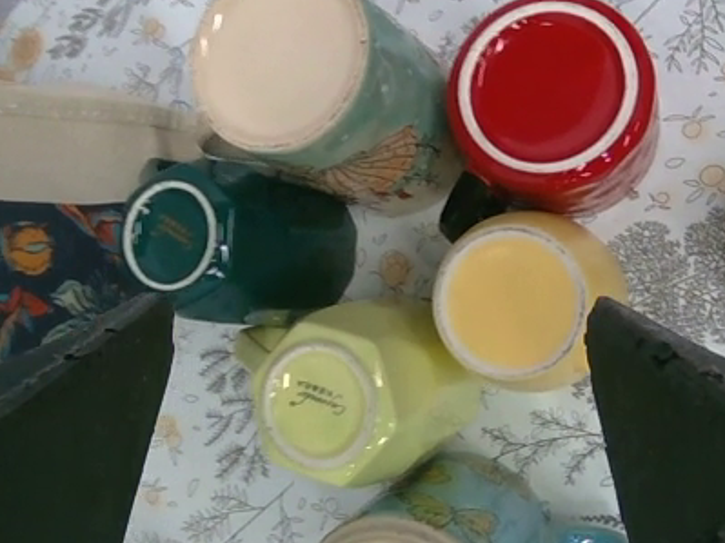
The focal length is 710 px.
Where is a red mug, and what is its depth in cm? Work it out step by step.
Position in the image: (553, 77)
Opposite edges: (449, 114), (656, 114)
Size in pixels = 656 − 449 = 207 px
Actual size ≈ 8.0 cm
Depth = focal length × actual size ÷ size in pixels = 710 × 8.0 ÷ 207 = 27.4 cm
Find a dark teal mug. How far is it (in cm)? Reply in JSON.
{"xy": [246, 247], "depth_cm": 29.9}
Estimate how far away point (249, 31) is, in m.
0.265
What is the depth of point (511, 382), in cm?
25.9
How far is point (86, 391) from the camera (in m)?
0.106
